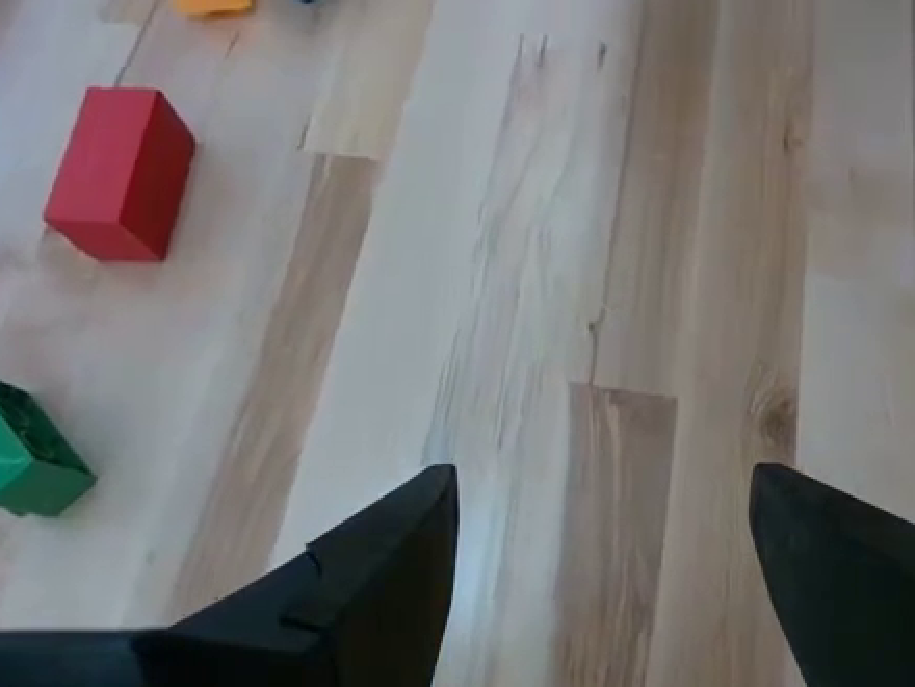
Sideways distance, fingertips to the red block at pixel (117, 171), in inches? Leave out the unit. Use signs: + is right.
-6.6

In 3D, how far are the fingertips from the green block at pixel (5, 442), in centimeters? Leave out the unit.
20.7

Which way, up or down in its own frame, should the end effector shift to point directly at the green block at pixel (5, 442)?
down

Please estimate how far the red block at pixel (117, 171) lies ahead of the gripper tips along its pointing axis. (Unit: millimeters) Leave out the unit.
162

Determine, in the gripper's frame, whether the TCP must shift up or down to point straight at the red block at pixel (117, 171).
up

